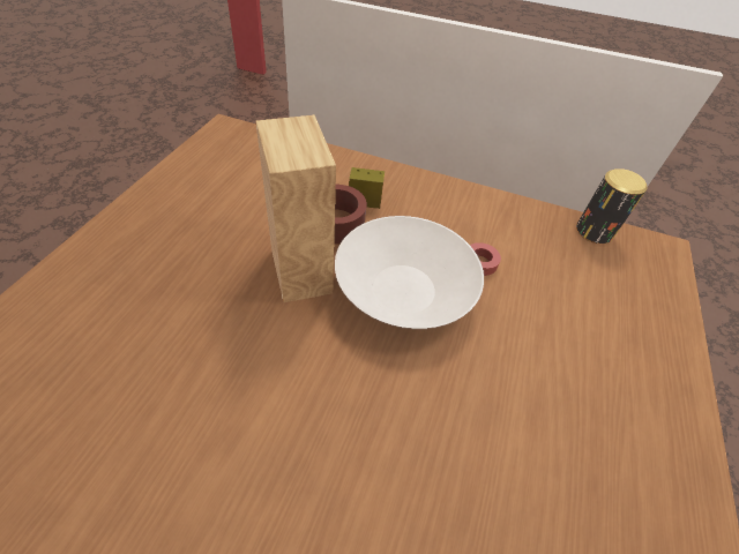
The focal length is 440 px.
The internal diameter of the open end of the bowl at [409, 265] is 0.218 m.
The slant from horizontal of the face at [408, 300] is 0°.
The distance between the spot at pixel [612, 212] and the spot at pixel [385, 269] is 0.396 m.
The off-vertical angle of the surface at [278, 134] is 90°.
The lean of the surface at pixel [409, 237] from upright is 49°.
